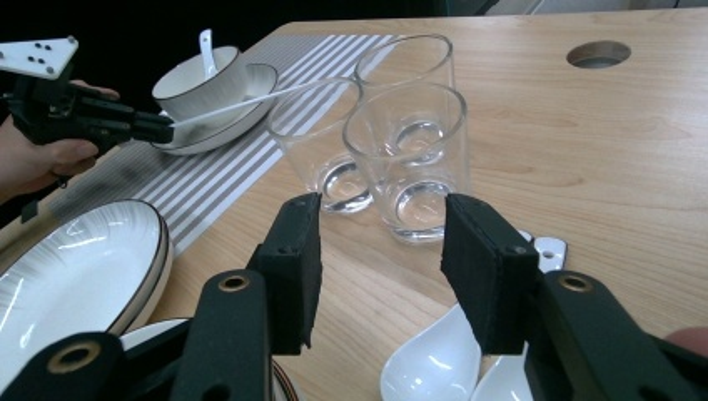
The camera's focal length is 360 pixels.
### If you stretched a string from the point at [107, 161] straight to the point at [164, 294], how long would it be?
0.323 m

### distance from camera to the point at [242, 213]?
0.336 m

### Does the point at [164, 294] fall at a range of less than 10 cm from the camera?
nope

